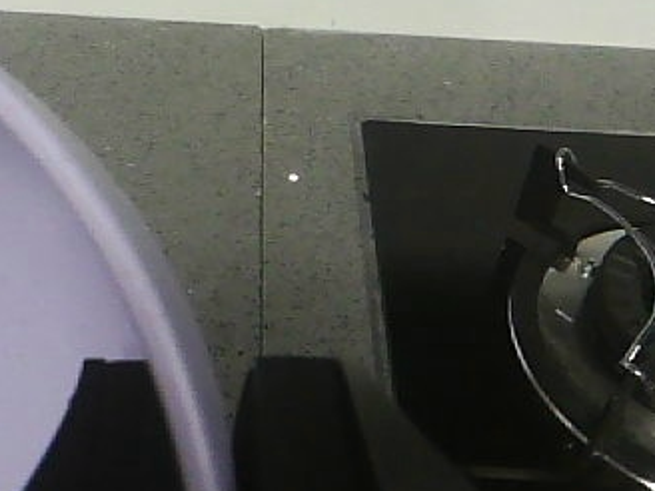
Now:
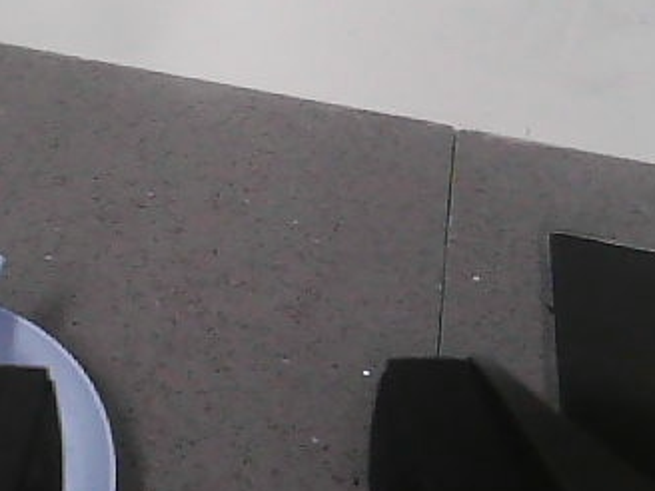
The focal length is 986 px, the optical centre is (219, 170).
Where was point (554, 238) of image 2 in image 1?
[364, 126]
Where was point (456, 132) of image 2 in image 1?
[263, 32]
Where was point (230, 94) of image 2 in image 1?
[28, 22]
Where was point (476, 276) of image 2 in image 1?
[292, 176]
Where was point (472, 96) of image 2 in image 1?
out of view
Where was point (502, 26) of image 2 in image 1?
out of view
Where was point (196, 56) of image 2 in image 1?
out of view
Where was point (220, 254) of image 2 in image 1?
hidden
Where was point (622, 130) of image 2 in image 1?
[420, 9]
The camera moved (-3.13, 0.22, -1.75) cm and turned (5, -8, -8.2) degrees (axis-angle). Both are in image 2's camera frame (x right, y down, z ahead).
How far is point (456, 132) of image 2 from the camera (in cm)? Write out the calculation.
In image 1: (263, 32)
Lens distortion: small
With the camera's turn undone = (263, 32) rotated by (-5, 8, 8.2) degrees = (415, 135)
Disparity in x = 415 - 456 = -41 px
Pixels from centre = 415 - 219 = 196 px
Depth = (focal length * move right - pixels from centre * move ahead) / disparity = (986 * (-3.13) - 196 * (-1.75)) / (-41) = (-3086.18 - (-343)) / (-41) = -2743.18 / (-41) = 66.9 cm
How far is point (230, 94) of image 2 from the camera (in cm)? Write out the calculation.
In image 1: (28, 22)
Lens distortion: small
With the camera's turn undone = (28, 22) rotated by (-5, 8, 8.2) degrees = (185, 95)
Disparity in x = 185 - 230 = -45 px
Pixels from centre = 185 - 219 = -34 px
Depth = (focal length * move right - pixels from centre * move ahead) / disparity = (986 * (-3.13) - (-34) * (-1.75)) / (-45) = (-3086.18 - 59.5) / (-45) = -3145.68 / (-45) = 69.9 cm
